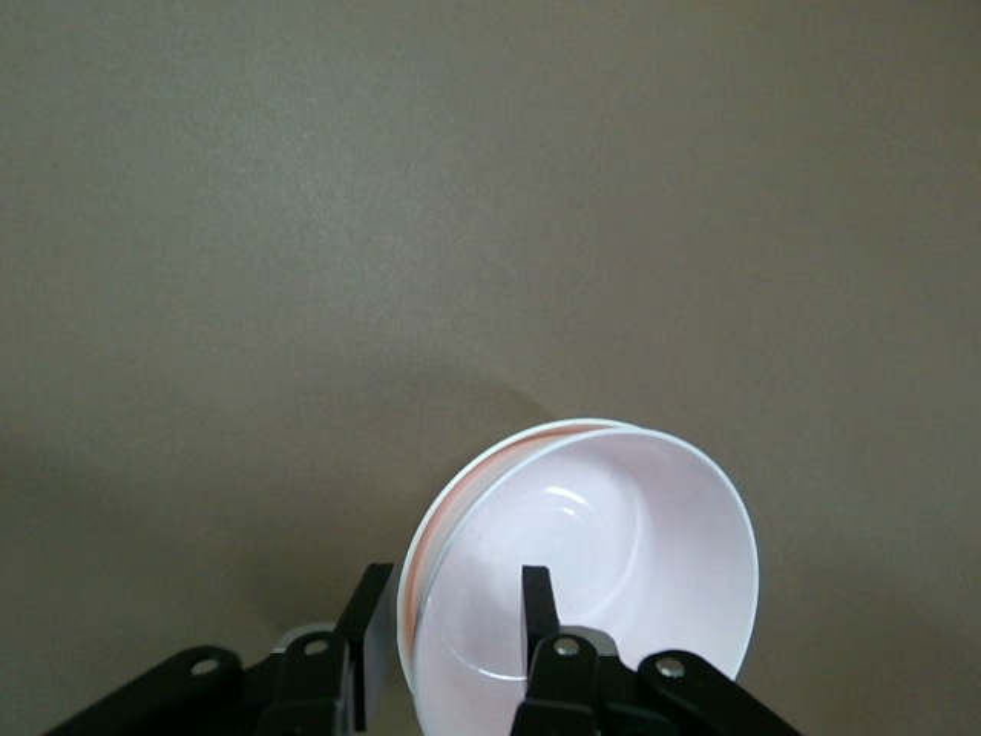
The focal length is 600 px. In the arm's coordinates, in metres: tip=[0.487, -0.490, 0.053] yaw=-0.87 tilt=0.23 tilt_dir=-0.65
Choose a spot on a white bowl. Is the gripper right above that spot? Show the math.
White bowl: at (459, 512)
Going straight down, the gripper lands at: (437, 547)
Gap right in the picture ~ 0.003 m
Gap up in the picture ~ 0.021 m
Picture right, in the arm's axes = (cos(yaw), sin(yaw)) = (cos(-0.87), sin(-0.87)) = (0.645, -0.764)
Picture up, in the arm's axes = (-sin(yaw), cos(yaw)) = (0.764, 0.645)
Move = gap right * picture right + gap up * picture up = 0.003 * (0.645, -0.764) + 0.021 * (0.764, 0.645) = (0.018, 0.011) m
New position = tip + move = (0.487, -0.490) + (0.018, 0.011) = (0.505, -0.479) m
Distance to move = sqrt(0.018**2 + 0.011**2) = 0.021 m
Lined up (within 0.02 m)? 0.021 >= 0.02, so no
